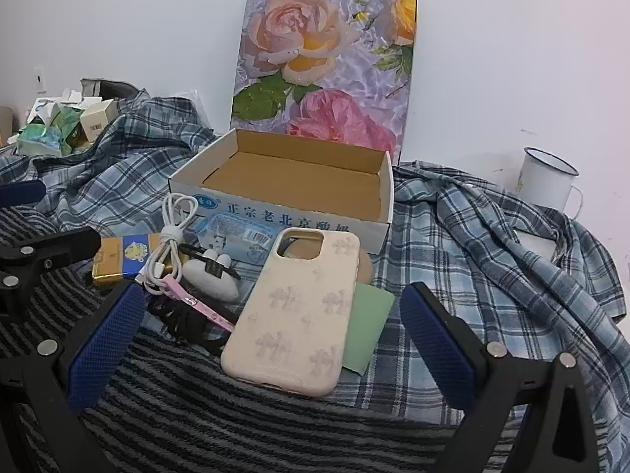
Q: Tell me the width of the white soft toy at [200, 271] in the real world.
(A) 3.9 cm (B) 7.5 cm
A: A
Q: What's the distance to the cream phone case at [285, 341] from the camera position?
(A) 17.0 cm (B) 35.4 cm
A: A
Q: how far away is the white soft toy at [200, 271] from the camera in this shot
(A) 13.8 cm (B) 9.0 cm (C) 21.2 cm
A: C
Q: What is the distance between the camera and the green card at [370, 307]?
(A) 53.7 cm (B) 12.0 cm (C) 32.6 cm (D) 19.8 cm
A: D
